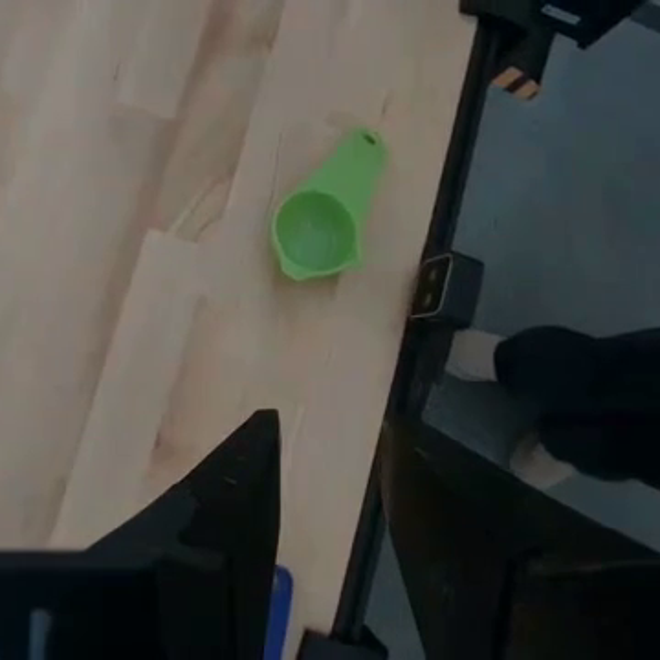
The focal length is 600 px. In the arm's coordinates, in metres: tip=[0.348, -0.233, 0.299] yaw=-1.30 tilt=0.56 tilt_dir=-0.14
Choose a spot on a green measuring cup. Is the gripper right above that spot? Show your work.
Green measuring cup: pixel (323, 217)
Going straight down, the gripper lands at: (192, 432)
Error right in the image ≈ 0.084 m
Error up in the image ≈ 0.147 m
Image right, in the arm's axes = (cos(yaw), sin(yaw)) = (cos(-1.30), sin(-1.30)) = (0.267, -0.964)
Image up, in the arm's axes = (-sin(yaw), cos(yaw)) = (0.964, 0.267)
Move = error right · image right + error up · image up = 0.084 · (0.267, -0.964) + 0.147 · (0.964, 0.267) = (0.164, -0.042) m
New position = tip + move = (0.348, -0.233) + (0.164, -0.042) = (0.512, -0.275) m
Length of the move = √(0.164² + (-0.042)²) = 0.169 m
Lined up (within 0.02 m)? 0.169 ≥ 0.02, so no
